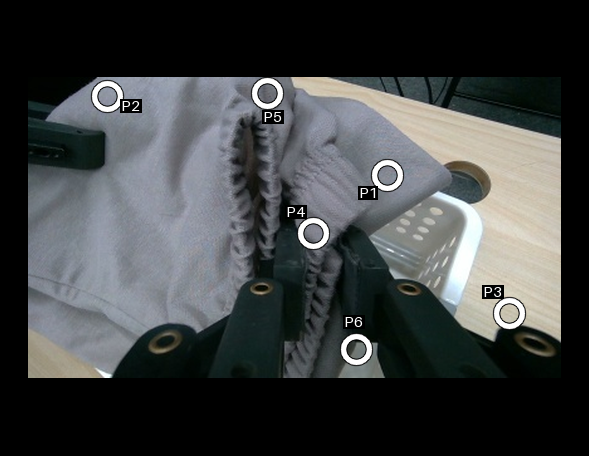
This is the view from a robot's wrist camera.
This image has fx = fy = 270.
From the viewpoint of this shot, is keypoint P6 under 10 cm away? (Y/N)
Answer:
N
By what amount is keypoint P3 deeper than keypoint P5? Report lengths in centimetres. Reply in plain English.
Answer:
The depth gap between keypoint P5 and the farther keypoint P3 is 9.1 cm.
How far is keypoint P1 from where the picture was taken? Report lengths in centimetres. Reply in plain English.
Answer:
The camera sees keypoint P1 at a depth of 11.1 cm.
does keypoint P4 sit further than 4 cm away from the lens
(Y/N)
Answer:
Y
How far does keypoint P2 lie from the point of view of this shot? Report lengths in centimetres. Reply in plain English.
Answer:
The camera depth at keypoint P2 is 15.2 cm.
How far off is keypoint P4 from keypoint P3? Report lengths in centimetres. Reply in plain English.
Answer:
A straight line from keypoint P3 to keypoint P4 would be 21.6 cm long.
